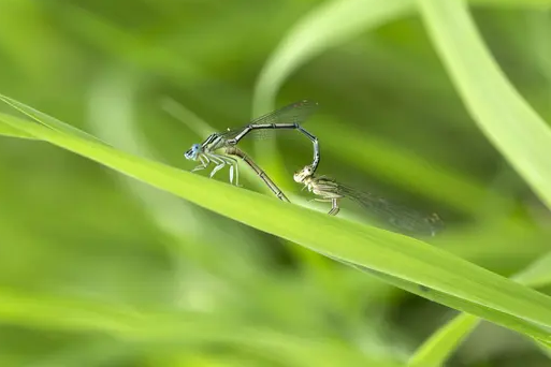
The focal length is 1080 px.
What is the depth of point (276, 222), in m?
0.141
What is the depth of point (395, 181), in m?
0.269
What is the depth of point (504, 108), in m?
0.175
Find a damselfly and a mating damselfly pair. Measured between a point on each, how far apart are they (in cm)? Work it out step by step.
Damselfly: pixel (368, 204), depth: about 20.3 cm
Mating damselfly pair: pixel (306, 175), depth: about 19.5 cm
Gap across the image: about 1.3 cm
Depth gap = 20.3 - 19.5 = 0.8 cm
Distance = sqrt(gap across the image^2 + depth gap^2) = sqrt(1.3^2 + 0.8^2) = 1.5 cm
